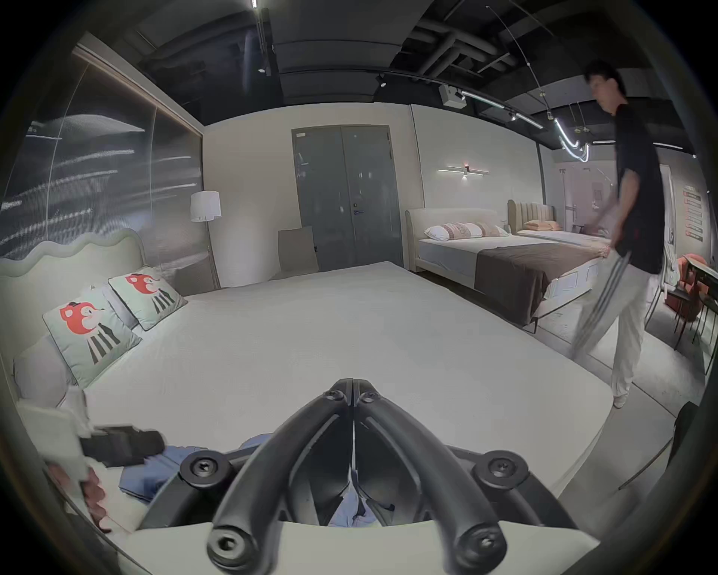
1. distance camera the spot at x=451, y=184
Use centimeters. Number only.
306
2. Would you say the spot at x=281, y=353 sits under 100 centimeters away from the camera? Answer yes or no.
yes
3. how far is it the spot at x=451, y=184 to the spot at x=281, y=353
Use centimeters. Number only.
362
